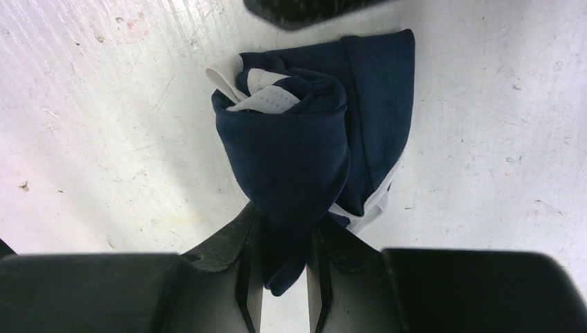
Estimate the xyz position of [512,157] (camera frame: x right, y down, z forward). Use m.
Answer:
(0.106, -0.004, 0.142)

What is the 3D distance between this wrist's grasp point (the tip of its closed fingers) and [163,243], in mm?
76

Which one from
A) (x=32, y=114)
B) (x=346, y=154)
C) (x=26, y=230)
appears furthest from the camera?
(x=26, y=230)

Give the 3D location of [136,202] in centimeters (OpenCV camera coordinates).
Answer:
(-7.9, 1.8, 15.2)

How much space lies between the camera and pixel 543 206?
15.9cm

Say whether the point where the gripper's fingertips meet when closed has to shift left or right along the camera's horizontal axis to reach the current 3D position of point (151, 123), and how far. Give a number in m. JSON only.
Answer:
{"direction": "left", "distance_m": 0.058}

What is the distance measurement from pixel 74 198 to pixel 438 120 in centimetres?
17.9

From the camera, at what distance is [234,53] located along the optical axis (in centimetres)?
11.5

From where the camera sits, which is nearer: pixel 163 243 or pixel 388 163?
pixel 388 163

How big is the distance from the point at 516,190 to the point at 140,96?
185 mm

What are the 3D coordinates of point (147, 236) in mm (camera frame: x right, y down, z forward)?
(-79, 39, 165)

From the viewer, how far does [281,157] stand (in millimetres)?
97

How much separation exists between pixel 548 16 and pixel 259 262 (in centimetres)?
14.1

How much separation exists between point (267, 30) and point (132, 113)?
6.7cm

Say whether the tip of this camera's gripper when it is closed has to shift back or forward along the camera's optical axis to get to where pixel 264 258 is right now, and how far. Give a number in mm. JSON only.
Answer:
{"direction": "back", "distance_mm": 30}

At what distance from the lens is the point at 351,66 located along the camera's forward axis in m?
0.107

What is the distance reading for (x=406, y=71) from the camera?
111mm

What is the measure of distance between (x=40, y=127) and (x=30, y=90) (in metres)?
0.017

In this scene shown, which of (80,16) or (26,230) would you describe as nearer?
(80,16)

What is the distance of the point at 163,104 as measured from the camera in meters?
0.125

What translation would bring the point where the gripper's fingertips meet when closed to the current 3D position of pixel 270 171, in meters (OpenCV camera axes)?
(-0.004, -0.016, -0.049)

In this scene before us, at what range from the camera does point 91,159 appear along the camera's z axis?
138 mm

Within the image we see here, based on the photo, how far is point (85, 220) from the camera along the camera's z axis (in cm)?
15.8

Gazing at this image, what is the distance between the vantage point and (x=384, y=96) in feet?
0.370

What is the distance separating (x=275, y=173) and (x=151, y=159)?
0.234ft

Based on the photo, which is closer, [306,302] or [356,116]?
[356,116]

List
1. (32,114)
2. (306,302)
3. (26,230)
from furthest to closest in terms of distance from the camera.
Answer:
(306,302), (26,230), (32,114)
